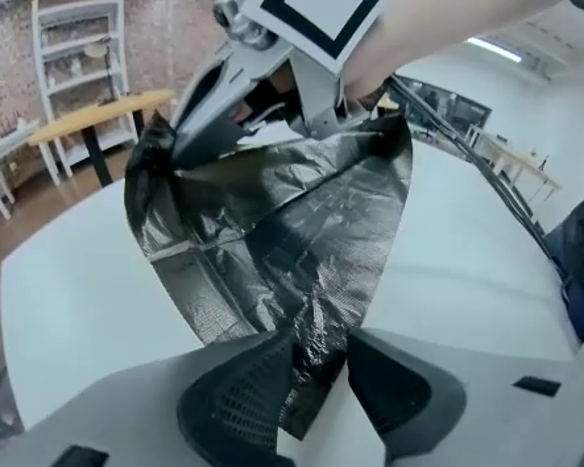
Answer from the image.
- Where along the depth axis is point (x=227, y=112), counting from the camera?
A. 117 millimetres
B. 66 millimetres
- A
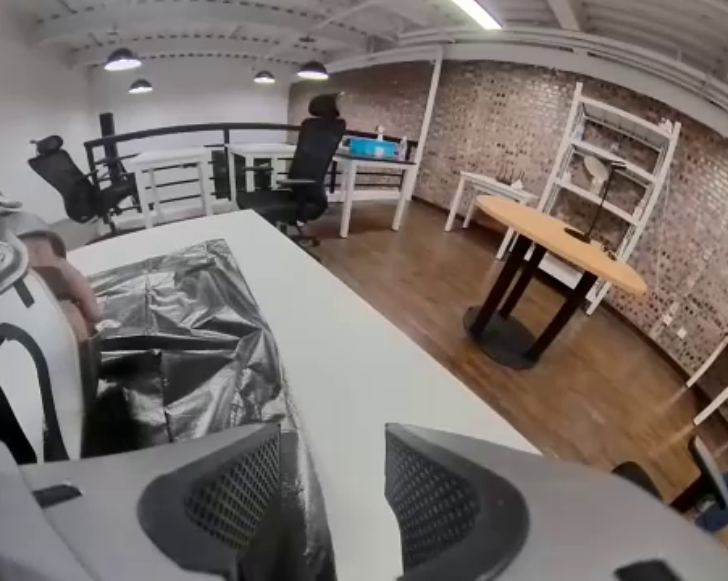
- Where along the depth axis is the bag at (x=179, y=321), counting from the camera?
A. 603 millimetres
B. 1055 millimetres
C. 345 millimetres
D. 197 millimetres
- D
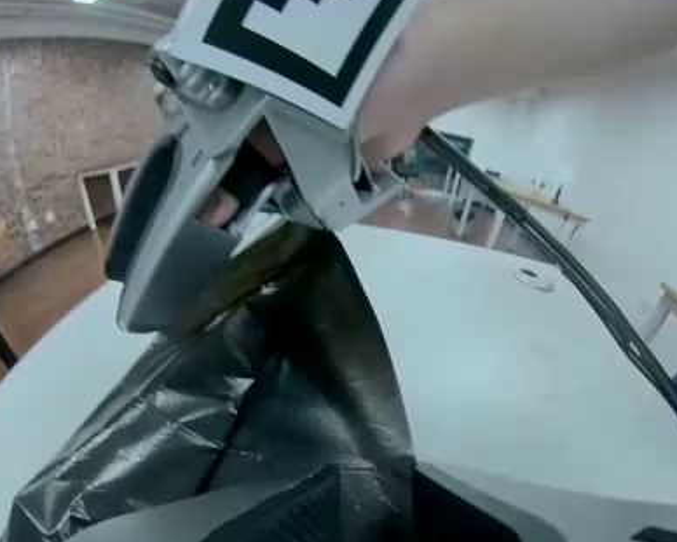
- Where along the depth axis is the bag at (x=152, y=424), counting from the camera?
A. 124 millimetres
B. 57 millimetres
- A
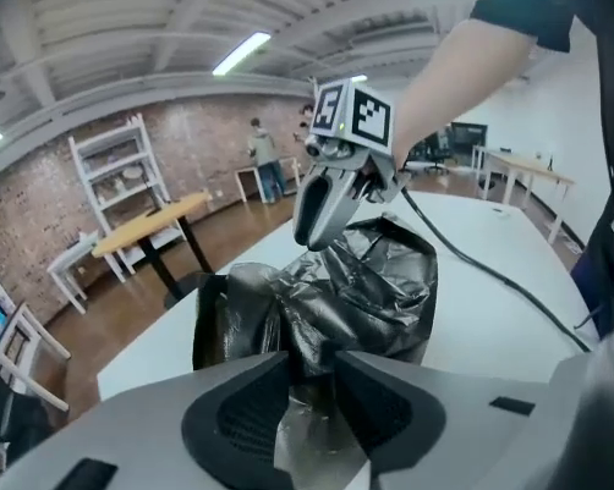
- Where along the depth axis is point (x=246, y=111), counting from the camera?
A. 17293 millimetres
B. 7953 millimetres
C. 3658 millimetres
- C
